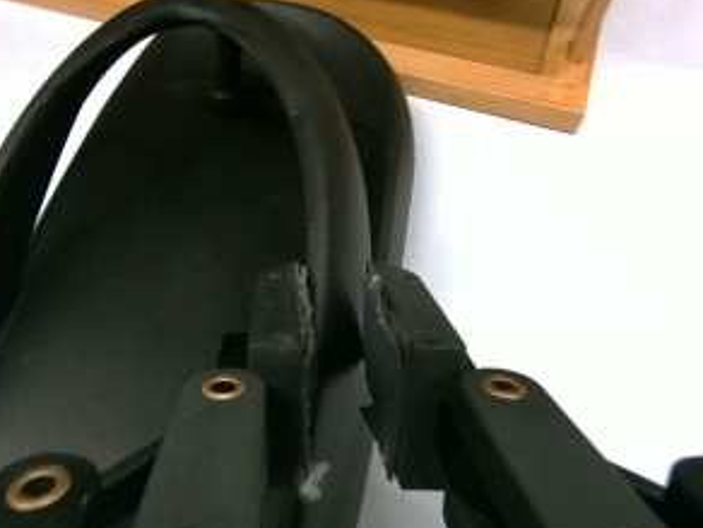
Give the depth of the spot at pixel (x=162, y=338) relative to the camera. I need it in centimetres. 13.9 cm
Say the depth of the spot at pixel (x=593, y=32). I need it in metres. 0.229 m
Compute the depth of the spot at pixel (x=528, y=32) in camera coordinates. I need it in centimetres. 25.5 cm
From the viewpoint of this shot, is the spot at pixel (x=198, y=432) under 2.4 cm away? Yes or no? no
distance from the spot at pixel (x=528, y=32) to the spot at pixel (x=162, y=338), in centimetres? 21.8 cm
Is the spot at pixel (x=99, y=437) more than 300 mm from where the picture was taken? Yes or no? no
